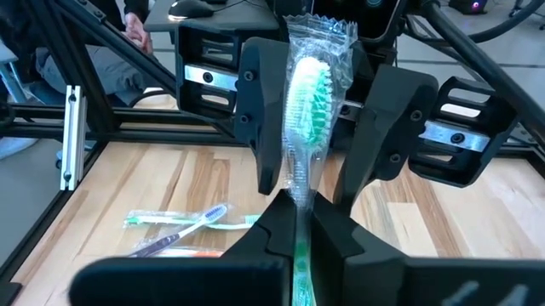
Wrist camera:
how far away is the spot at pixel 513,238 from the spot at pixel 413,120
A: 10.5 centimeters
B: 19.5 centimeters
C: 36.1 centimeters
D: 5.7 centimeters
C
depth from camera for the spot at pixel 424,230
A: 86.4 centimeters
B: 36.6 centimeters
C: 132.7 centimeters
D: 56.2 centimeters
B
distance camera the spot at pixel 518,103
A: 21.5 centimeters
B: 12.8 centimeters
B
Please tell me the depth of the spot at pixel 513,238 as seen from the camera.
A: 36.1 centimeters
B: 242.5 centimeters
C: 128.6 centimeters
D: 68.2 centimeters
A
